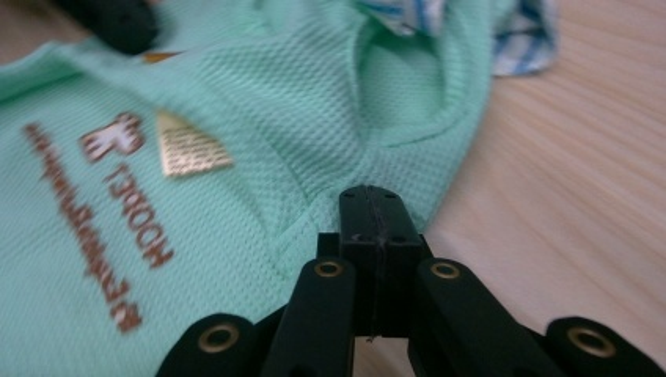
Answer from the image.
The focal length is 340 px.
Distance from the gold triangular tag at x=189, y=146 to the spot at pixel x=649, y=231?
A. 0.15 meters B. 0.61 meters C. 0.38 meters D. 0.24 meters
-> A.
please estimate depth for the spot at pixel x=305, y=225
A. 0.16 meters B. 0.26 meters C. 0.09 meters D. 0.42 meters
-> C.
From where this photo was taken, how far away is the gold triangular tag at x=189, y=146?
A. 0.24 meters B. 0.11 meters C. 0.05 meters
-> B.
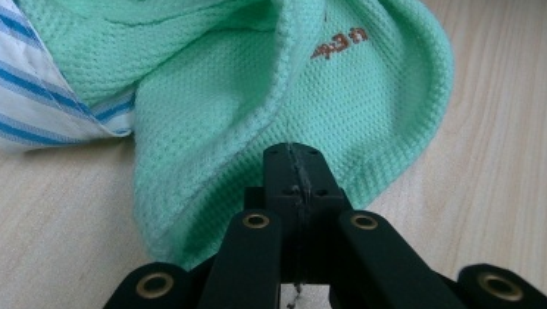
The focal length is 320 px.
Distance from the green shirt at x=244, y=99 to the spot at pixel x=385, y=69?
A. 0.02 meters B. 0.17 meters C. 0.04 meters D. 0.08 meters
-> D.
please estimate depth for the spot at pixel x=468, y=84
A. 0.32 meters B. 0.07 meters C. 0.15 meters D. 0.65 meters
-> C.
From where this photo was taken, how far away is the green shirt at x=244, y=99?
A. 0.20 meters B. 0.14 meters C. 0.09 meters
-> C.
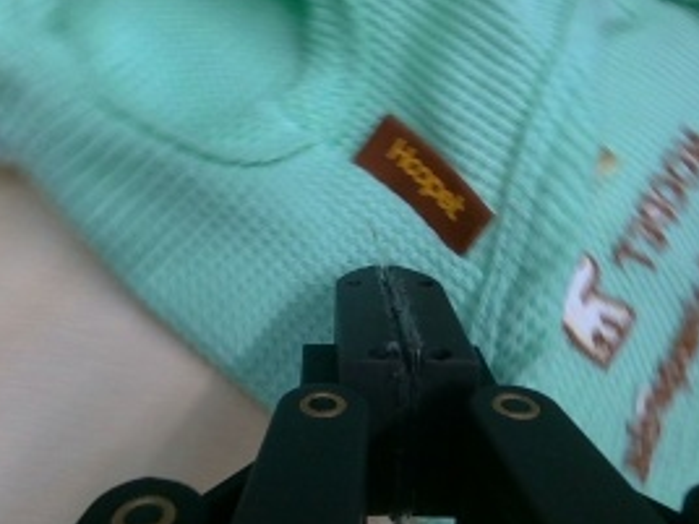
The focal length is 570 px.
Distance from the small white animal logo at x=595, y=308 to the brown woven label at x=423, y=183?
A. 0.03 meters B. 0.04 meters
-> B.
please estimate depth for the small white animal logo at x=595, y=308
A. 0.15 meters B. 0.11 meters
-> B.
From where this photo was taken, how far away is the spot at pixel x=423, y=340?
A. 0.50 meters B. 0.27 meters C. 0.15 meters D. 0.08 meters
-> D.
